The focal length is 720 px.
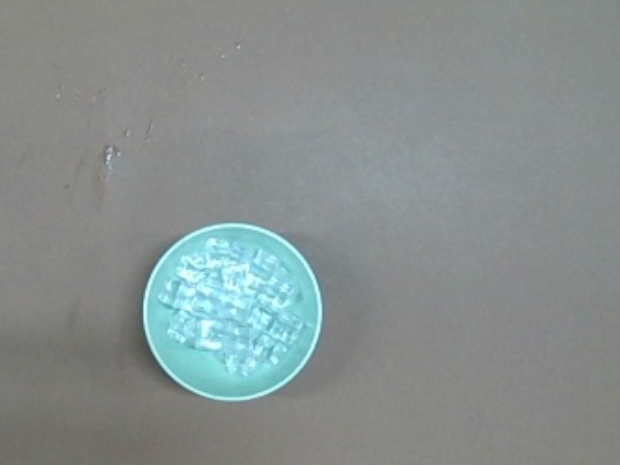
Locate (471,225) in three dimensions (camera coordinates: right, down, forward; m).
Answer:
(0.129, -0.004, 0.608)

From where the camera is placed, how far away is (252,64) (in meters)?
0.591

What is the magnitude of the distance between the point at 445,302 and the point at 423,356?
48mm

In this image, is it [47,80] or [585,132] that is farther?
[585,132]

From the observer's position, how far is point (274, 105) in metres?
0.593

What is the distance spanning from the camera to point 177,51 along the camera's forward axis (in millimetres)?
585

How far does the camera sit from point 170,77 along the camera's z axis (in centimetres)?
58.5

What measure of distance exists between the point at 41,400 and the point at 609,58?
0.536 m

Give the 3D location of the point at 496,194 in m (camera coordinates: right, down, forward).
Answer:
(0.148, -0.029, 0.610)

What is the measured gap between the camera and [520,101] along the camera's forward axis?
0.612 meters

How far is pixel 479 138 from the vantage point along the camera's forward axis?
23.98 inches

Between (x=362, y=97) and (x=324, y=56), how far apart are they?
4.4cm

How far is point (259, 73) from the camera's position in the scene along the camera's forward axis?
23.30 inches

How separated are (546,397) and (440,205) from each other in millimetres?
183

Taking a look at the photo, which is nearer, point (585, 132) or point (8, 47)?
point (8, 47)

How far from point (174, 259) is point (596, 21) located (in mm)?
381

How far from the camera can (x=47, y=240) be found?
0.574 m

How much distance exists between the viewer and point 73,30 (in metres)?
0.577

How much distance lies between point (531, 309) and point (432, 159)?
0.148 metres

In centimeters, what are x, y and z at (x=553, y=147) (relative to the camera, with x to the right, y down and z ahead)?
(19.2, -6.5, 61.5)
